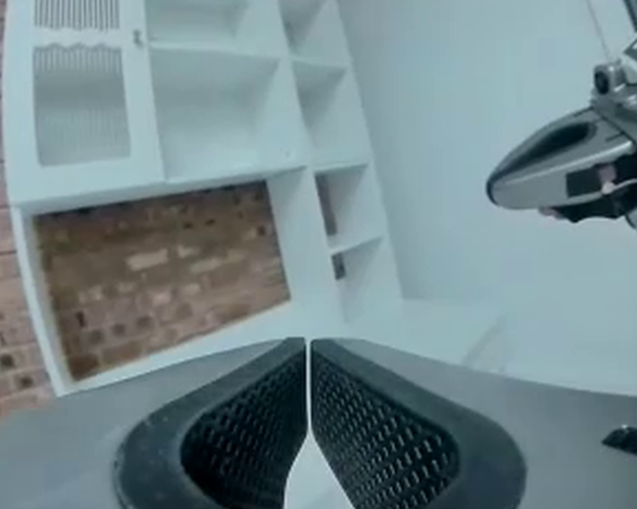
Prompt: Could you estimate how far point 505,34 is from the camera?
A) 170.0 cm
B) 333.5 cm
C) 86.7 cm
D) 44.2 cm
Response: C) 86.7 cm

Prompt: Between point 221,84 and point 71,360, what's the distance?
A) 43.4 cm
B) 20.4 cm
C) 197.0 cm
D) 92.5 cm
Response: D) 92.5 cm

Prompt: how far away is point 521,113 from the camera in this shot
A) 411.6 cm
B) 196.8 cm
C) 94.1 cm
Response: C) 94.1 cm

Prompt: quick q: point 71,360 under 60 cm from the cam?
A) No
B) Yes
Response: A) No

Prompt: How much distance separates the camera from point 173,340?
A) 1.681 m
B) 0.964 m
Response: B) 0.964 m

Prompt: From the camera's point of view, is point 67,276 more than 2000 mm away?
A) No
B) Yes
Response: A) No

